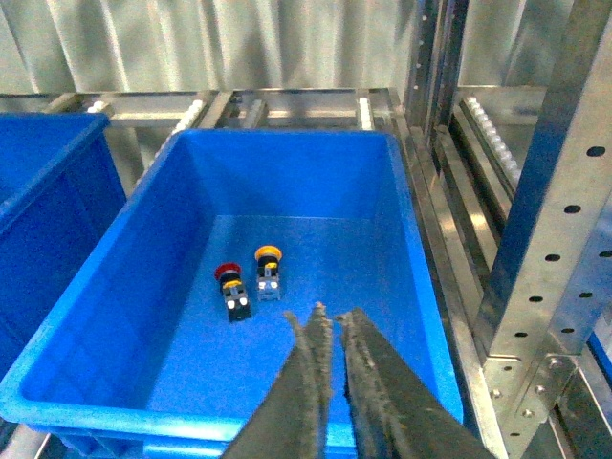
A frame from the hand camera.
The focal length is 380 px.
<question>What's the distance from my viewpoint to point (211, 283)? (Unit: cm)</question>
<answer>57.6 centimetres</answer>
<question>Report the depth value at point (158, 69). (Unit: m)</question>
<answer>1.126 metres</answer>
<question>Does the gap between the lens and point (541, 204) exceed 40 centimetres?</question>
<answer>Nope</answer>
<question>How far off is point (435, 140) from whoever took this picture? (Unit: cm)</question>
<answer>93.2 centimetres</answer>
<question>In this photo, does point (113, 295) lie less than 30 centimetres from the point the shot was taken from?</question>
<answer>Nope</answer>
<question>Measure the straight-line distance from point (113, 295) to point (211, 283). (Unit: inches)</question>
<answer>7.2 inches</answer>
